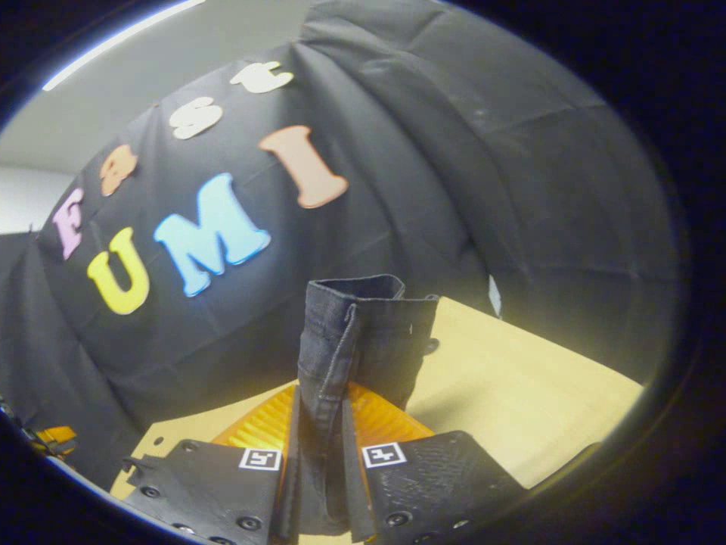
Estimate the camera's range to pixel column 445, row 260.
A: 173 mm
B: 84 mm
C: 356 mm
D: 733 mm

D

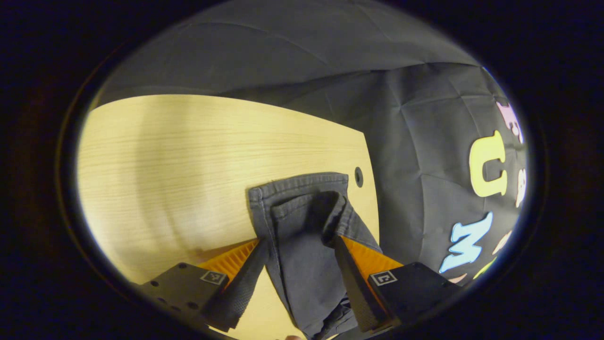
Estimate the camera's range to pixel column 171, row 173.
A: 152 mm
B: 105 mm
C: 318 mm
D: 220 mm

B

